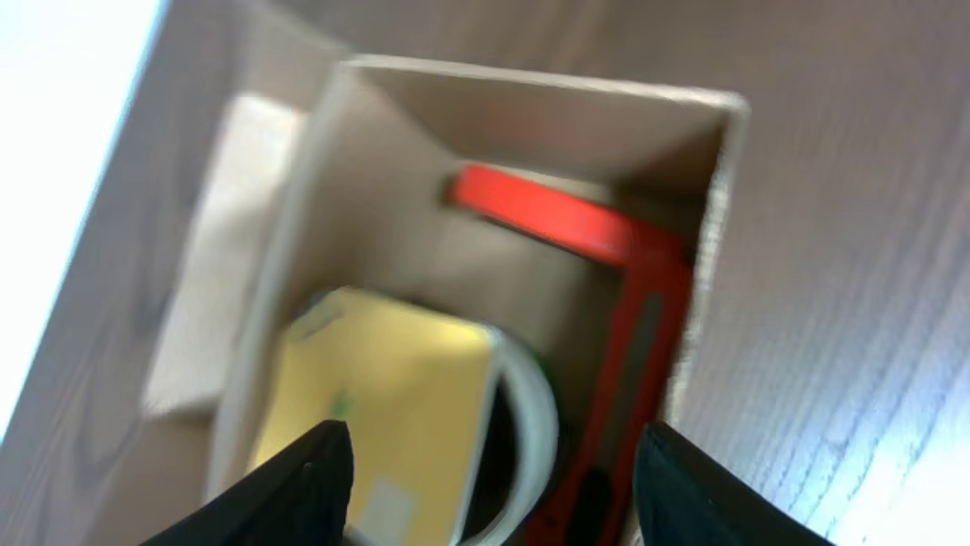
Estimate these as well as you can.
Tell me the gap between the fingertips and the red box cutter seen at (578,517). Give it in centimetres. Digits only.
13.5

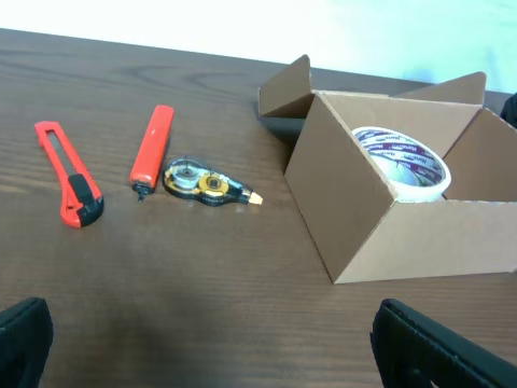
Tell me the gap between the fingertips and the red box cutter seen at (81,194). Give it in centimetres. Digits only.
22.6

